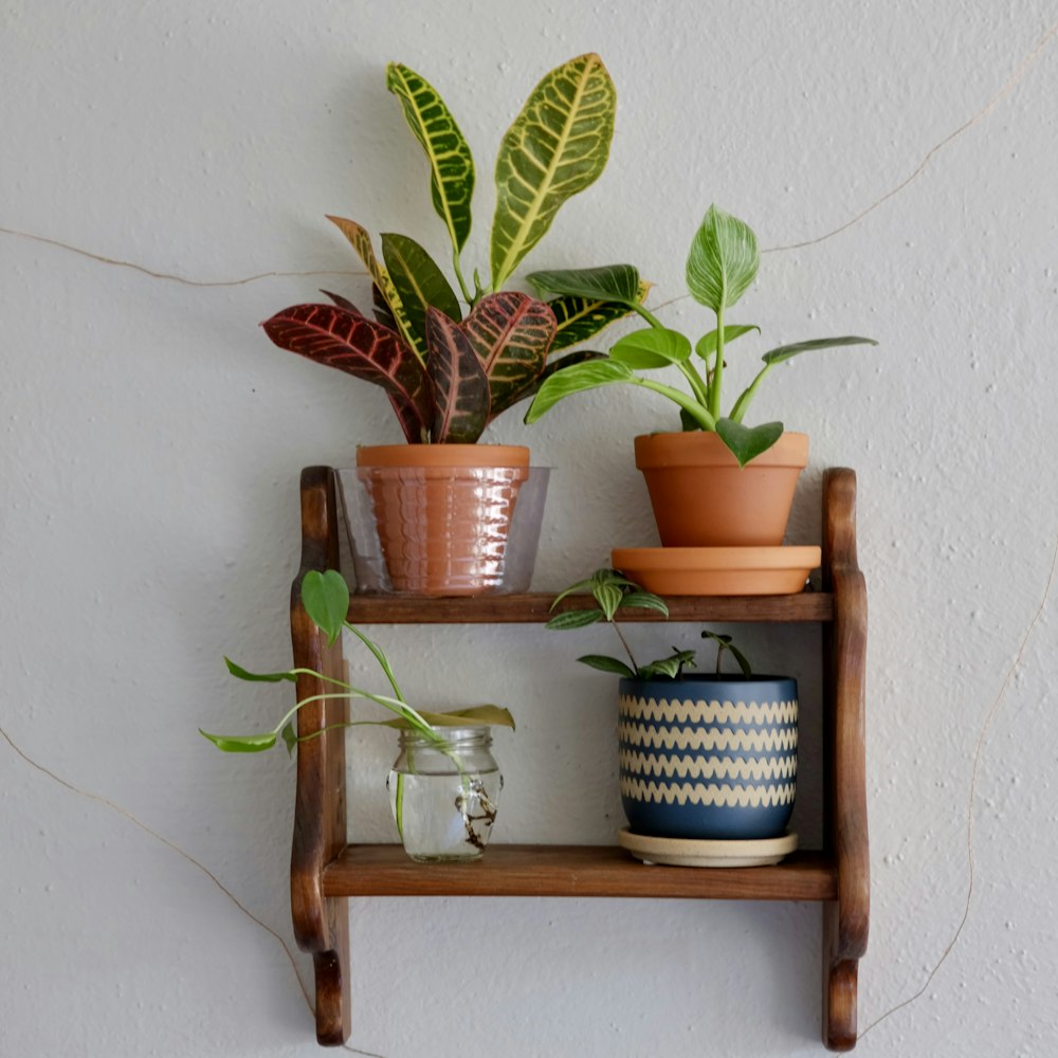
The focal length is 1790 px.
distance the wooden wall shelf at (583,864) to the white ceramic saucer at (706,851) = 3 inches.
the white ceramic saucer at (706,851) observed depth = 45 inches.
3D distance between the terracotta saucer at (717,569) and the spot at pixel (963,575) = 8 inches.
